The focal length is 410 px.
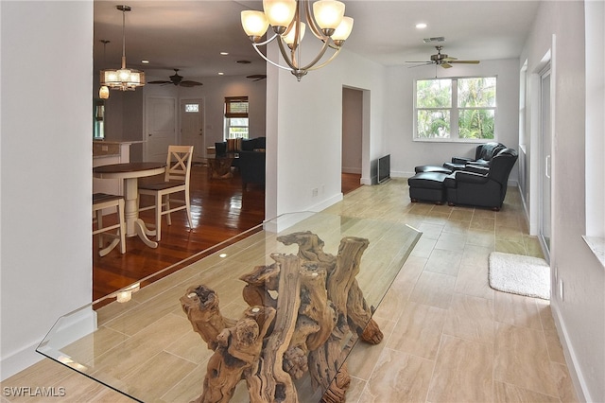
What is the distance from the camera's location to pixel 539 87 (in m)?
4.67

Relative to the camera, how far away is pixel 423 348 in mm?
2354

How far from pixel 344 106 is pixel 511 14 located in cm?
572

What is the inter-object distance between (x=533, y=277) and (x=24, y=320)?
3.58 metres

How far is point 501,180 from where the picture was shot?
19.6 ft

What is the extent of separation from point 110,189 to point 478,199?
529 cm

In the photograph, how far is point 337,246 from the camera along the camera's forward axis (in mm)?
2621

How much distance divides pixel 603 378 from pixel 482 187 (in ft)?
16.1

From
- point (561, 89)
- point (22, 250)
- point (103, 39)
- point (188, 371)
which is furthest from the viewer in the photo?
point (103, 39)

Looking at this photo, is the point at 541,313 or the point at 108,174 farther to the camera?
the point at 108,174

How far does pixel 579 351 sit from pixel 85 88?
2929mm

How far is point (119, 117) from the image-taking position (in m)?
11.7

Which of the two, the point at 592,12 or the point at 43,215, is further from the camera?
the point at 43,215

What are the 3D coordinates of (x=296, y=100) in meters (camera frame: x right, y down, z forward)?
(-0.08, -1.24, 5.07)

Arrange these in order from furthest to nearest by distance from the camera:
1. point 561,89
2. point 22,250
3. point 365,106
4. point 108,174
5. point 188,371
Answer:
point 365,106, point 108,174, point 561,89, point 22,250, point 188,371

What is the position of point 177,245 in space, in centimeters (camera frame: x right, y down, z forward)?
(-128, 45, 423)

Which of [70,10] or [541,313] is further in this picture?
[541,313]

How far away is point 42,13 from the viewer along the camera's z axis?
82.4 inches

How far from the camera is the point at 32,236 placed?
2.13 metres

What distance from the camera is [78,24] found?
2293 mm

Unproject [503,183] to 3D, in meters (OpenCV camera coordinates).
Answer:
(2.92, -0.25, 6.00)

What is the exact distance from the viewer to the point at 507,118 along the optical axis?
8234mm

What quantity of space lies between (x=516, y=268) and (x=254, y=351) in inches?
117
